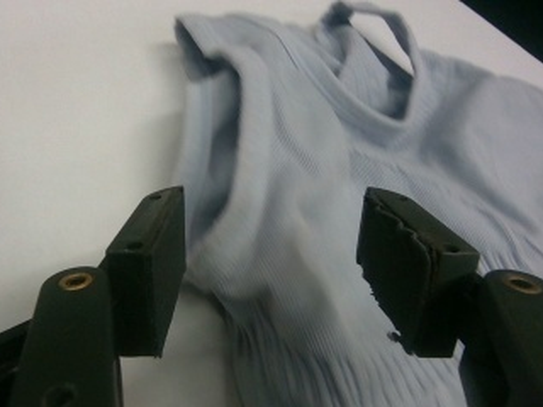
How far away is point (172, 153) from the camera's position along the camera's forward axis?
0.19m

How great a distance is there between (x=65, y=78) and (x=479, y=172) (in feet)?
0.83

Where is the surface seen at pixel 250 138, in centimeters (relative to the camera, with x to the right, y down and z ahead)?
(-1.0, -3.0, 17.2)

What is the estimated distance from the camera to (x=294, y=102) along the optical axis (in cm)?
20.5

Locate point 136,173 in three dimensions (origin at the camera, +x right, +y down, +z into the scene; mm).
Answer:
(-68, -15, 180)

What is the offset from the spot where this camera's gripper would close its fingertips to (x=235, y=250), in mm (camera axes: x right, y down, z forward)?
(-14, 10, 28)

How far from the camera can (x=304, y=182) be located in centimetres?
18.1

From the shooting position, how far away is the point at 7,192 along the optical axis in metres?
0.15

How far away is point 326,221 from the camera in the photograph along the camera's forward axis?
0.18m

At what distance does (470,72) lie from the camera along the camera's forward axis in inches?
11.22

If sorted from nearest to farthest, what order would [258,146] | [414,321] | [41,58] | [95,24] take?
[414,321]
[258,146]
[41,58]
[95,24]

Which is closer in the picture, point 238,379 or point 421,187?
point 238,379

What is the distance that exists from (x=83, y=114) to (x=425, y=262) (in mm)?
184

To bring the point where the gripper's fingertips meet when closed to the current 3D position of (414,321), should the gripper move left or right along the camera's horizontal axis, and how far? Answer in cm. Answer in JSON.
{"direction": "right", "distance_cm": 3.1}

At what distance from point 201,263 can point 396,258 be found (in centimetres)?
7.6

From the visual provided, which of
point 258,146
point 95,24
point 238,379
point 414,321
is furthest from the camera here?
point 95,24

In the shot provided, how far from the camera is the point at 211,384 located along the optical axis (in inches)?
5.43

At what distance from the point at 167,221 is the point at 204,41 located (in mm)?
162

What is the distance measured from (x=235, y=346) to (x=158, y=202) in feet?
0.25

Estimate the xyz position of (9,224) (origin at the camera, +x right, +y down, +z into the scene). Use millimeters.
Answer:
(-111, 9, 146)

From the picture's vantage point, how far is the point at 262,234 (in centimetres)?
15.5

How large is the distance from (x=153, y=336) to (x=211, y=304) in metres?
0.08

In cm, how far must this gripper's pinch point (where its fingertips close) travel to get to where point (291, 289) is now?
3.8

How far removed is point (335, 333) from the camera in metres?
0.13

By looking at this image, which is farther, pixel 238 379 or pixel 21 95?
pixel 21 95

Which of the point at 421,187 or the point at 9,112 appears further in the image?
the point at 421,187

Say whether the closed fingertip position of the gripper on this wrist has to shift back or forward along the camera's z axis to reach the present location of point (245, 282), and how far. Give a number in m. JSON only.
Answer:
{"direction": "forward", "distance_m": 0.028}
